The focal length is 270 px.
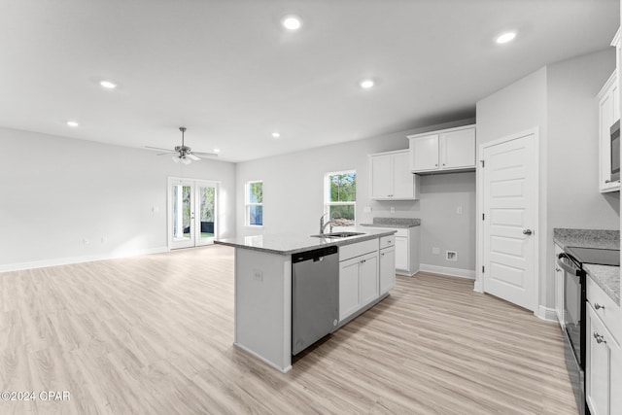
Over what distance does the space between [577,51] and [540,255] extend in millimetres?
2066

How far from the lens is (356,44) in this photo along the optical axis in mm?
2420

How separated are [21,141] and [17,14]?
4.57 metres

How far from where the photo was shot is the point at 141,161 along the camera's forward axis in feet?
22.1

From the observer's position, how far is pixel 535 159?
295cm

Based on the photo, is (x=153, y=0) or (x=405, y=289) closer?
(x=153, y=0)

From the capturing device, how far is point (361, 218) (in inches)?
231

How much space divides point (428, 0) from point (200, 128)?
429 cm

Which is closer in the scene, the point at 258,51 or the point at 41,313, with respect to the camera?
the point at 258,51

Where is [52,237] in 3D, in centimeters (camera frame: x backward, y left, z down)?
(-544, 528, 62)

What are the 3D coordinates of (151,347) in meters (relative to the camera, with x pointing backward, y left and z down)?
(-2.34, 1.40, 1.23)

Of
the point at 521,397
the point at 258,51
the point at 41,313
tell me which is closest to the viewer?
the point at 521,397

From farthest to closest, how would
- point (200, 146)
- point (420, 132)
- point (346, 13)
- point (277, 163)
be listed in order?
point (277, 163), point (200, 146), point (420, 132), point (346, 13)

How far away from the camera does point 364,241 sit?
2.95 m

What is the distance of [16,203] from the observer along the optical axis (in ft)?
16.5

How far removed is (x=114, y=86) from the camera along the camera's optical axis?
10.6 feet

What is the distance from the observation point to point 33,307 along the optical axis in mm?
3219

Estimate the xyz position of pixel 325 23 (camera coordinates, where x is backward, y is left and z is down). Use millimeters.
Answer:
(-2135, -113, -1474)

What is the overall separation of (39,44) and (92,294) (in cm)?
304

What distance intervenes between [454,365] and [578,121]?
2726 mm

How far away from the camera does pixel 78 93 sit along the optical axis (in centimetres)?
342

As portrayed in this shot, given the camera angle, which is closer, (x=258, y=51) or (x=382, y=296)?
(x=258, y=51)

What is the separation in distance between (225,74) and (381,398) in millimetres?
3301
